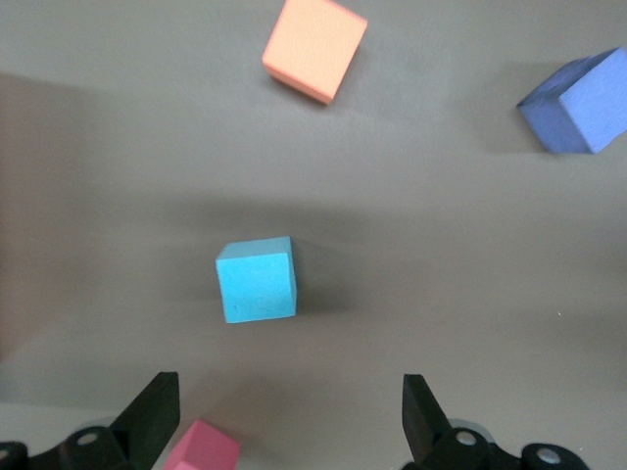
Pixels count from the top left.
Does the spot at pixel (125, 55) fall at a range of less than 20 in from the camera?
Yes
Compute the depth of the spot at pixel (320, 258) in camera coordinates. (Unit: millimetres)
384 mm
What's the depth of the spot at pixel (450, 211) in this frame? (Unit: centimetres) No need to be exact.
38 cm
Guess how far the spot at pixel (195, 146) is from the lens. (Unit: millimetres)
352 mm
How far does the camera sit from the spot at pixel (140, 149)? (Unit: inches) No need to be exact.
14 in
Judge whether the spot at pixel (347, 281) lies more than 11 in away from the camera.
Yes
